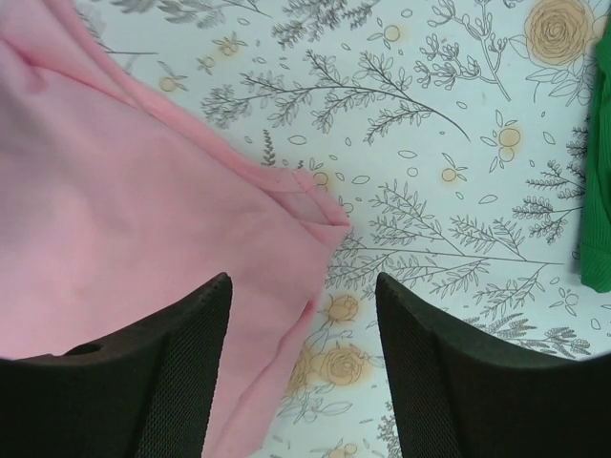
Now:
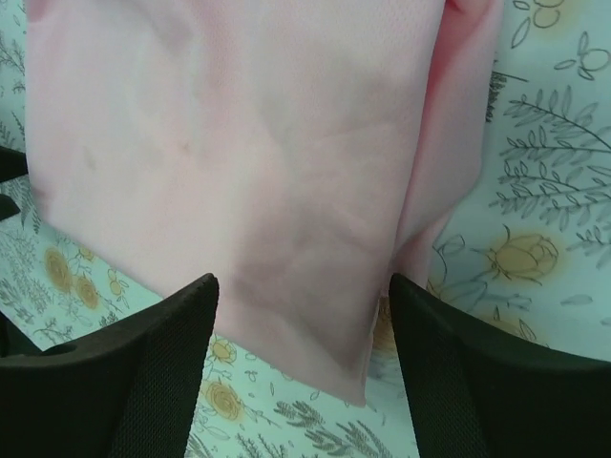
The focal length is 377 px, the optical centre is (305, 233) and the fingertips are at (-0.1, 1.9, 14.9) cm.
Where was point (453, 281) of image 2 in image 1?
[310, 333]
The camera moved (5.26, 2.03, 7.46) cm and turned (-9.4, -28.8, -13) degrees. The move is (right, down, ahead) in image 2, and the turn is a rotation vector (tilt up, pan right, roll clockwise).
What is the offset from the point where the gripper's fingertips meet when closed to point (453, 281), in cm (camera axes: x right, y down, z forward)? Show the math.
Match in image 1: (310, 333)
Lens distortion: small
Without the rotation = (310, 333) rotated by (9.4, 28.8, 13) degrees = (494, 299)
Parallax in x = 494 - 453 = 41 px
Pixels from centre = 494 - 305 = 189 px
Depth = (focal length · move right - pixels from centre · move ahead) / parallax = (377 · 5.26 - 189 · 7.46) / 41 = (1983.02 - 1409.94) / 41 = 573.08 / 41 = 14.0 cm
Right of the camera = (x - centre x) · depth / focal length = (453 - 305) · 14.0 / 377 = 5.5 cm
Down from the camera = (y - centre y) · depth / focal length = (281 - 233) · 14.0 / 377 = 1.8 cm
Offset = (right, down, depth) - fingertips = (5.5, 1.8, 14.0) - (-0.1, 1.9, 14.9) = (5.6, -0.1, -0.9) cm
Would the fingertips close on that exact spot? no
